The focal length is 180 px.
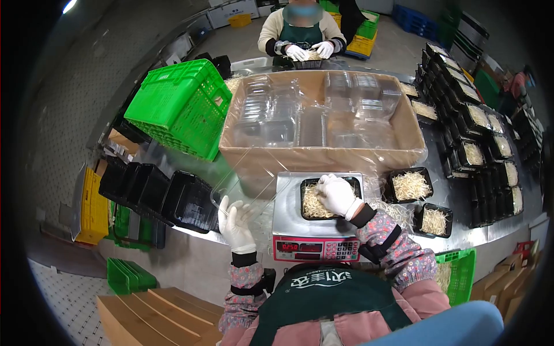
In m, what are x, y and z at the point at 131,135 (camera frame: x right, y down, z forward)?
(-0.988, -0.230, 0.812)

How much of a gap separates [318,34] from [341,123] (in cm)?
59.5

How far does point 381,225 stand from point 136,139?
1.340 metres

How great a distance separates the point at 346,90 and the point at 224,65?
0.886 m

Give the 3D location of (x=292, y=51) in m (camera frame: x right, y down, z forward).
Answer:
(0.045, -0.618, 0.769)

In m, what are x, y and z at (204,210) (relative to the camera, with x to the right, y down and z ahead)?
(-0.279, 0.140, 0.572)

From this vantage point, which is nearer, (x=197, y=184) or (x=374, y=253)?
(x=374, y=253)

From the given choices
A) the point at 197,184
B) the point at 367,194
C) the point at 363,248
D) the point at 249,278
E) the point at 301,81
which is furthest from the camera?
the point at 301,81

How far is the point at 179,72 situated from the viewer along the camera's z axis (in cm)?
57.1

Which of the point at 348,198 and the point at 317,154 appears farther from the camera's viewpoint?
the point at 317,154

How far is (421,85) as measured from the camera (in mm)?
791

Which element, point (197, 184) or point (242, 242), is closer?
point (242, 242)

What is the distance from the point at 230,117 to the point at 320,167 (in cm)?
40.5

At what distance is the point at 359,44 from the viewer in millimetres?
1837

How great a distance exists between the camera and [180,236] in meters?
1.361

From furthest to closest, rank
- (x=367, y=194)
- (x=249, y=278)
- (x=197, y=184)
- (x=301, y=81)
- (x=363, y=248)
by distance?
(x=301, y=81), (x=367, y=194), (x=197, y=184), (x=363, y=248), (x=249, y=278)

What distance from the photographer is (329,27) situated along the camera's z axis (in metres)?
0.773

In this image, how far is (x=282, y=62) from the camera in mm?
1049

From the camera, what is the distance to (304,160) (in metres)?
0.574

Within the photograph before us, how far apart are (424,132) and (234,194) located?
3.227 ft

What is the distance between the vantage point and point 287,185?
23.44 inches

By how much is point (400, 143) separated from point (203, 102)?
847 mm

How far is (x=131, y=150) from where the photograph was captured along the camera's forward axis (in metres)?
1.025
